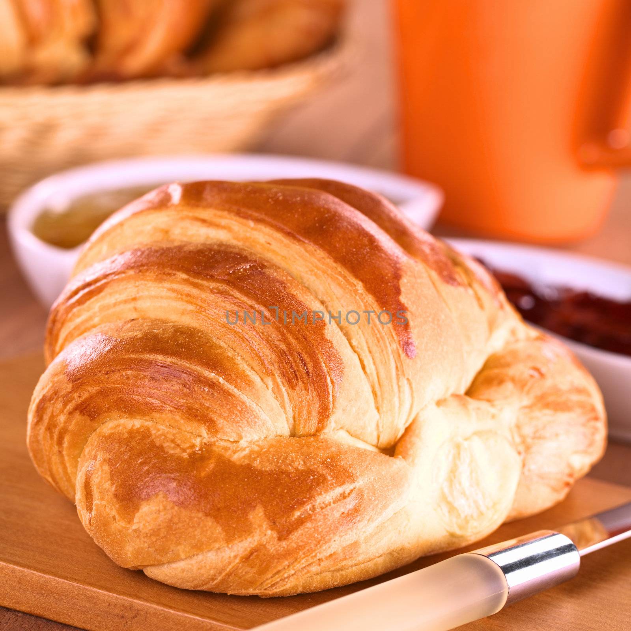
- Does the croissant near x=297, y=391 surpass 300mm in width?
- no
- what depth is the croissant near x=297, y=391 at
- 242mm
- The length of the silver knife ferrule is what?
- 20mm
- Check the length of the white bowl near x=166, y=170.
- 135mm
- depth check: the silver knife ferrule vs the white bowl near x=166, y=170, which is farther
- the white bowl
